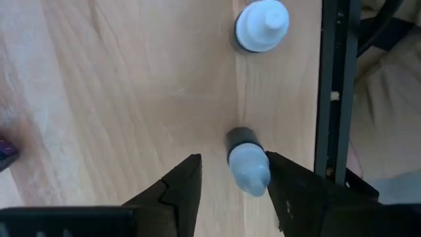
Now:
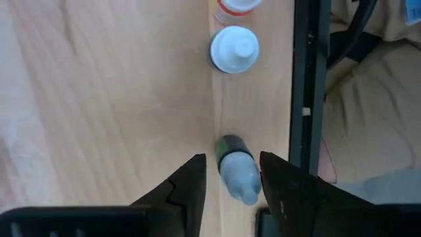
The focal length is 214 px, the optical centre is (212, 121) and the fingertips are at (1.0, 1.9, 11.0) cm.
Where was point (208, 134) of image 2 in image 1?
[229, 120]
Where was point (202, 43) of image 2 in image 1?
[225, 25]
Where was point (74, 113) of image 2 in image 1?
[100, 98]
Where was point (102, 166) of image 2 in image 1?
[127, 151]
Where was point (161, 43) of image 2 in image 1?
[185, 25]
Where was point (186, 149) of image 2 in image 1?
[207, 135]
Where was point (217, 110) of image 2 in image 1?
[240, 95]
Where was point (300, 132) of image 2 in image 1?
[328, 118]
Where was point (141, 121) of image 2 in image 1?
[163, 107]
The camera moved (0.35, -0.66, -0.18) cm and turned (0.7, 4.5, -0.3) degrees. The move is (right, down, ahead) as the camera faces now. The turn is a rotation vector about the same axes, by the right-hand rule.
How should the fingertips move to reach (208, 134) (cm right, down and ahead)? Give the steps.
Same point in image 1: (229, 120)
Lens distortion: small, but there's too little parallax to triangulate reliably
Depth ≈ 11.8 cm
Right of the camera = (x - centre x) × depth / focal length = (208 - 212) × 11.8 / 214 = -0.2 cm
Down from the camera = (y - centre y) × depth / focal length = (134 - 121) × 11.8 / 214 = 0.7 cm
From the fingertips = (right, down, depth) - fingertips = (-0.2, 0.7, 11.8) - (1.0, 1.9, 11.0) = (-1.2, -1.2, 0.8) cm
Would the fingertips close on that exact spot? maybe
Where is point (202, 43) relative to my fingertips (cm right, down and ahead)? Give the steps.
Same point in image 1: (225, 25)
Lens distortion: small
Corrected for the turn = (225, 25) rotated by (-0.7, -4.5, 0.3) degrees = (209, 28)
Parallax in y = 28 - 43 = -15 px
Pixels from centre = 28 - 121 = -93 px
Depth = (focal length × move down - pixels from centre × move ahead) / parallax = (214 × (-0.66) - (-93) × (-0.18)) / (-15) = (-141.24 - 16.74) / (-15) = -157.98 / (-15) = 10.5 cm
Right of the camera = (x - centre x) × depth / focal length = (202 - 212) × 10.5 / 214 = -0.5 cm
Down from the camera = (y - centre y) × depth / focal length = (43 - 121) × 10.5 / 214 = -3.8 cm
From the fingertips = (right, down, depth) - fingertips = (-0.5, -3.8, 10.5) - (1.0, 1.9, 11.0) = (-1.5, -5.7, -0.5) cm
Would the fingertips close on that exact spot? no
